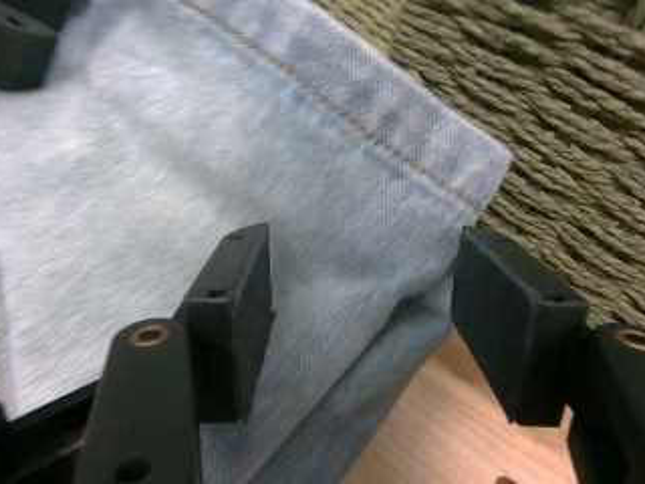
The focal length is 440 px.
The camera sees the spot at <295, 396> at a depth of 99 millimeters.
The camera is separated from the spot at <250, 303> by 82 millimeters.
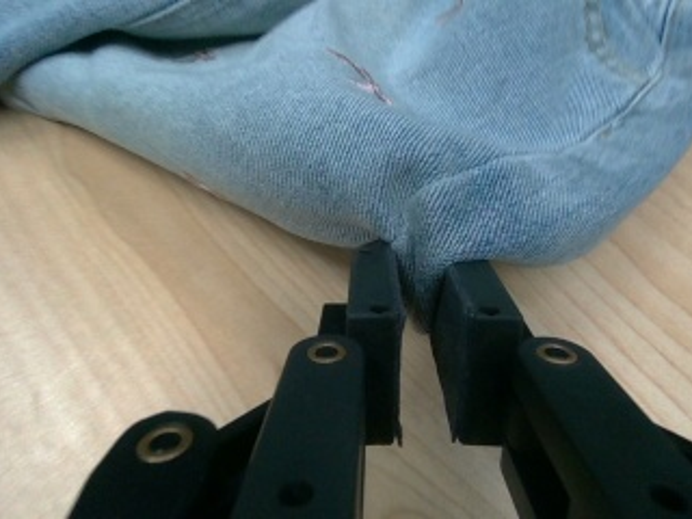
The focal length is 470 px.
The camera sees the spot at <163, 362> at a depth of 130 millimeters.
The camera is separated from the spot at <98, 323> by 134 millimeters.
